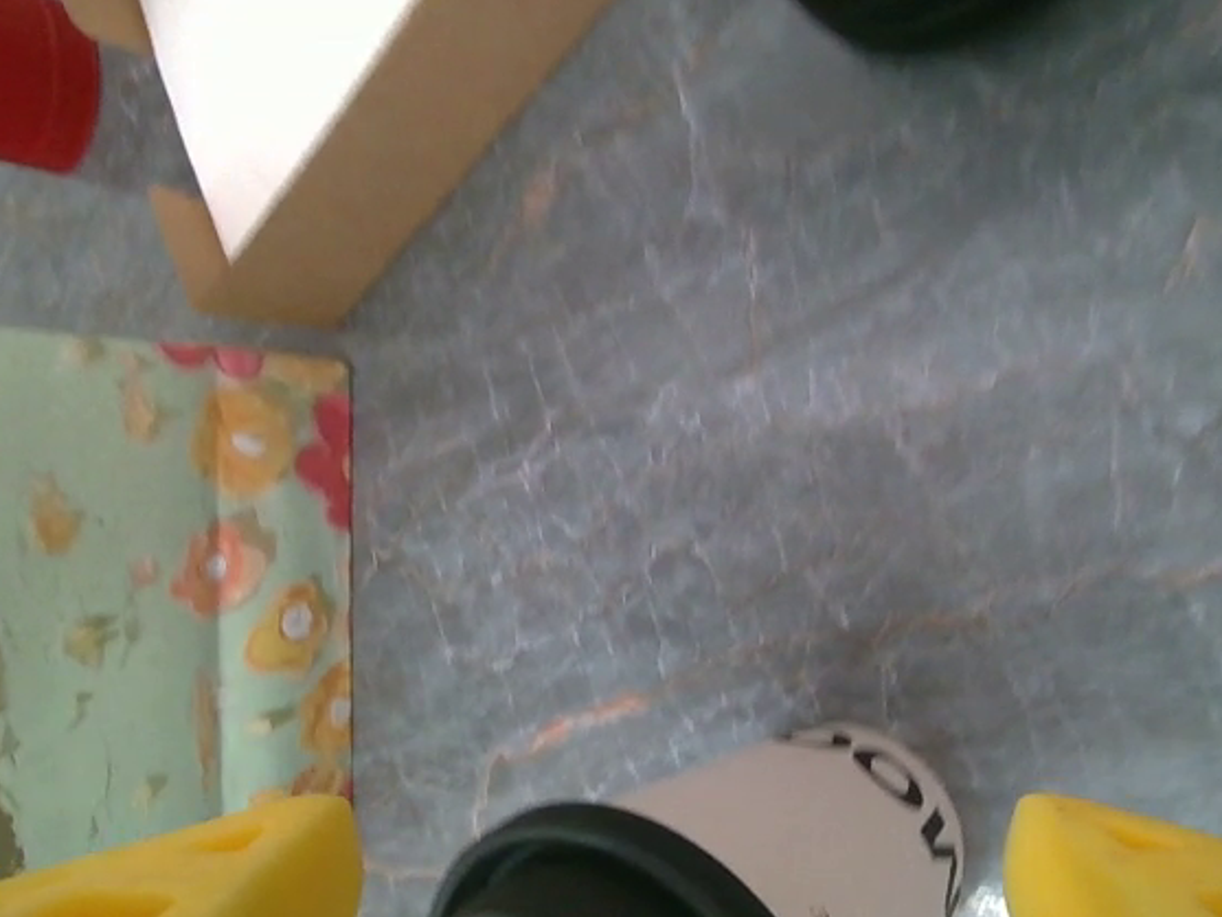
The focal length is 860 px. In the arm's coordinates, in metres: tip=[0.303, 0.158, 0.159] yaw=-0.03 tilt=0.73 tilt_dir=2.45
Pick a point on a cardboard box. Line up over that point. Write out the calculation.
Cardboard box: pixel (321, 172)
Where the gripper would land: (1011, 639)
Error right in the image ~ -0.194 m
Error up in the image ~ 0.135 m
Image right, in the arm's axes = (cos(yaw), sin(yaw)) = (cos(-0.03), sin(-0.03)) = (1.000, -0.030)
Image up, in the arm's axes = (-sin(yaw), cos(yaw)) = (0.030, 1.000)
Move = error right * image right + error up * image up = -0.194 * (1.000, -0.030) + 0.135 * (0.030, 1.000) = (-0.190, 0.141) m
New position = tip + move = (0.303, 0.158) + (-0.190, 0.141) = (0.113, 0.299) m
Distance to move = sqrt((-0.190)**2 + 0.141**2) = 0.237 m
Lined up to begin with (within 0.02 m)? 0.237 >= 0.02, so no
